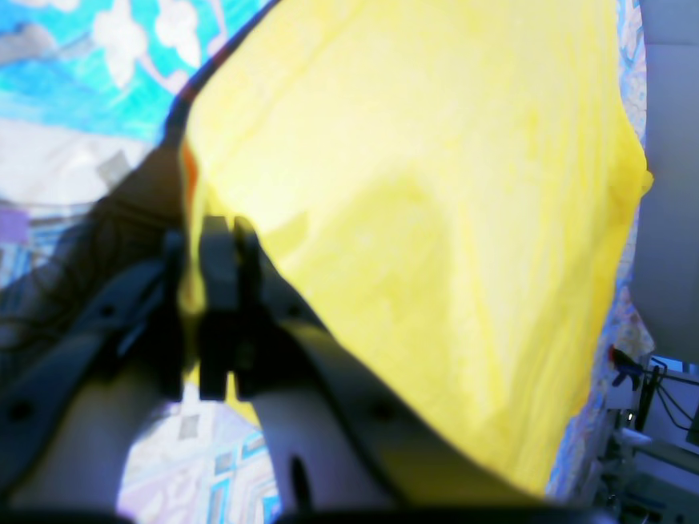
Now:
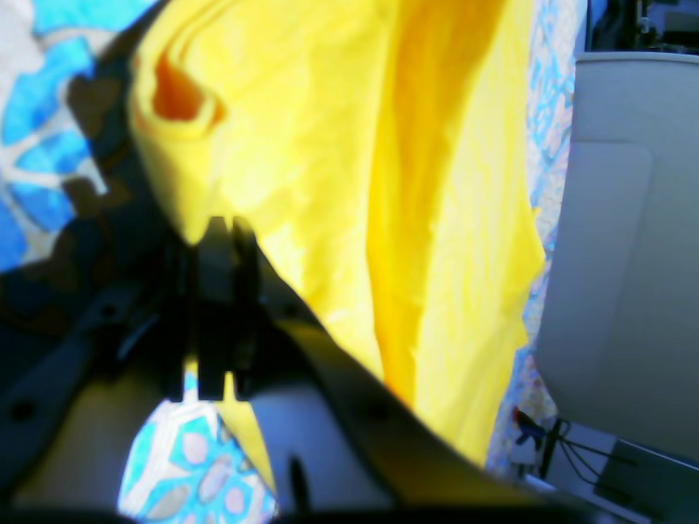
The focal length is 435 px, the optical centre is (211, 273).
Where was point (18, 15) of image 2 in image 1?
out of view
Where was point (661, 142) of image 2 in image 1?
out of view
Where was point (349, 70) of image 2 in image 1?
out of view
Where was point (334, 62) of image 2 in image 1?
out of view
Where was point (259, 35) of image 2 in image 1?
out of view
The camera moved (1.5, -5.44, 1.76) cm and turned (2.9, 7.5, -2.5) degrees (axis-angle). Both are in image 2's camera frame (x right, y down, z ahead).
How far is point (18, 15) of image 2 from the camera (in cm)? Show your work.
Match in image 1: out of view, so can't triangulate
Depth by eye ~ 7.9 cm
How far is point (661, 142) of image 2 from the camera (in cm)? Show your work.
Match in image 1: out of view, so can't triangulate
Depth by eye ~ 54.6 cm
